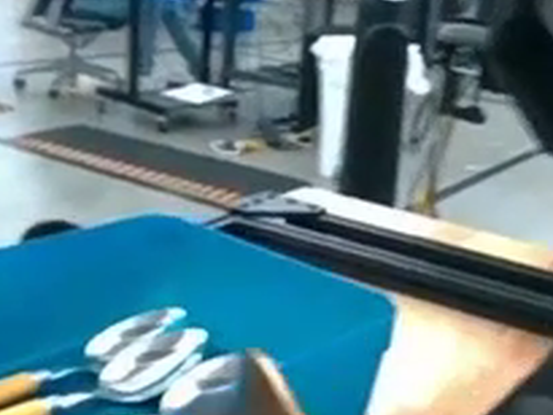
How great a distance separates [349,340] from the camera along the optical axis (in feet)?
1.28

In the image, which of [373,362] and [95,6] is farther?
[95,6]

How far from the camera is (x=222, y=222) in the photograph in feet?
2.24

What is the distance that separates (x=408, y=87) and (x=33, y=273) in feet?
5.03

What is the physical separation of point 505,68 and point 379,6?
1.72m

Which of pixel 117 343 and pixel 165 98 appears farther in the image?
pixel 165 98

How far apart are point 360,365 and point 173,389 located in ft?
0.32

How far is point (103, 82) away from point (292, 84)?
3.495 feet

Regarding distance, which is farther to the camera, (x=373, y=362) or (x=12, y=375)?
(x=12, y=375)

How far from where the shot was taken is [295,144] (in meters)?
4.47

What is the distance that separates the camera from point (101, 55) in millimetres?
5487

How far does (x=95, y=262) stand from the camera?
50.2 centimetres

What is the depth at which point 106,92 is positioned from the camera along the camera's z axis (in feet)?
16.15

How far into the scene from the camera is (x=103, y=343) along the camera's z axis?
1.570ft

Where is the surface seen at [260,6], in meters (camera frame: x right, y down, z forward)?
(-0.099, -1.237, 5.544)

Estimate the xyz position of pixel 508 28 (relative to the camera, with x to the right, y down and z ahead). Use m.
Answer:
(0.052, -0.040, 0.197)

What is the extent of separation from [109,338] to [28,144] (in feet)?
12.54

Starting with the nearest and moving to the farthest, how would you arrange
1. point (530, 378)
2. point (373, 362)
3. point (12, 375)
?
1. point (530, 378)
2. point (373, 362)
3. point (12, 375)

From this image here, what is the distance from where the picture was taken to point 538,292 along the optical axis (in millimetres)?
615

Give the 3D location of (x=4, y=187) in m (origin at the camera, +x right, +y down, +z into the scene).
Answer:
(-1.088, -0.076, 3.532)

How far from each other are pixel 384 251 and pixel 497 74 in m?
0.45

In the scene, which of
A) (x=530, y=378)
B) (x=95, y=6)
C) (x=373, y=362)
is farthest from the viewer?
(x=95, y=6)

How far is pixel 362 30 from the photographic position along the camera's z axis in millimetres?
1909
